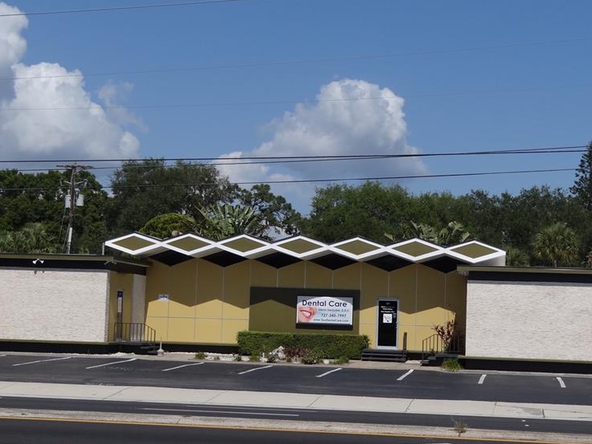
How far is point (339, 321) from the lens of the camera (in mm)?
38395

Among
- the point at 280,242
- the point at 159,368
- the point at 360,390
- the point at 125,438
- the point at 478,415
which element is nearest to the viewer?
the point at 125,438

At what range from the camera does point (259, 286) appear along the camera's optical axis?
39250 mm

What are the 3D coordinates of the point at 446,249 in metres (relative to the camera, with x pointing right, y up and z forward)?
(5.92, -1.09, 34.72)

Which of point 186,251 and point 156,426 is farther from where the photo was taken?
point 186,251

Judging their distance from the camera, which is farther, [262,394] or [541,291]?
[541,291]

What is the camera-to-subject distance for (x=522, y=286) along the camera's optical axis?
3307 cm

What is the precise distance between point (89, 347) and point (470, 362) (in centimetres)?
1515

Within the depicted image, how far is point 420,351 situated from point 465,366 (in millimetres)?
4255

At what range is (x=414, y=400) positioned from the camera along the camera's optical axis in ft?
72.8

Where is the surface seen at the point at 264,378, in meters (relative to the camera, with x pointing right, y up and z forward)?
(-0.99, -4.97, 27.79)

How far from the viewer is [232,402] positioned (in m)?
21.2

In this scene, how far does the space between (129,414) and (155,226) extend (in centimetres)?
5617

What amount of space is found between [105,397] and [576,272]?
19.0 m

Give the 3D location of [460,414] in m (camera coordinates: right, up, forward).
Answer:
(3.71, -4.34, 19.70)

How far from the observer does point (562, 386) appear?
27472 millimetres

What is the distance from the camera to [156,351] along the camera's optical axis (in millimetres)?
38373

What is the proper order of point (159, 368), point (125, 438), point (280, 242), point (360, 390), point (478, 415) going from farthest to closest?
point (280, 242) → point (159, 368) → point (360, 390) → point (478, 415) → point (125, 438)

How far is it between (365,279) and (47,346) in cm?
1366

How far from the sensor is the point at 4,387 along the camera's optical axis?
22484 mm

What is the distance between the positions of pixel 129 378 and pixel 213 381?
2510 mm

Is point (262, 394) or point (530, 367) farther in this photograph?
point (530, 367)

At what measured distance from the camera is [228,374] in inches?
1138
